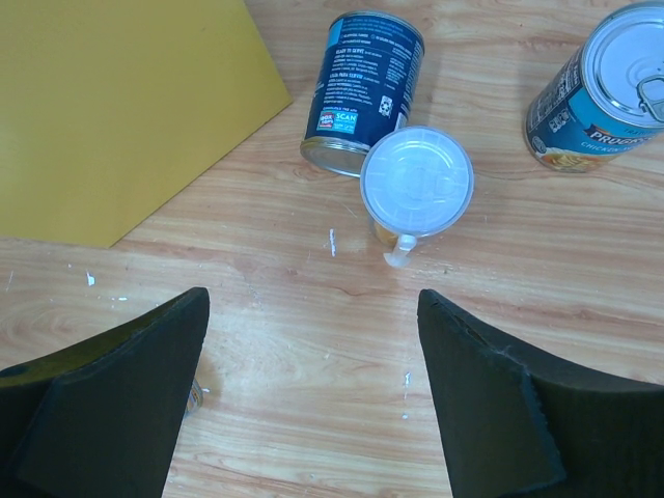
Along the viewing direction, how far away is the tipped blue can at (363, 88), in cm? 30.7
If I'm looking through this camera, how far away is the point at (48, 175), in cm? 27.1
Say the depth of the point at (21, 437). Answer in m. 0.061
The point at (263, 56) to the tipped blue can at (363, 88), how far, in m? 0.082
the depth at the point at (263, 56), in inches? 12.2
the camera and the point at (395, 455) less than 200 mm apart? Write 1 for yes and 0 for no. 0
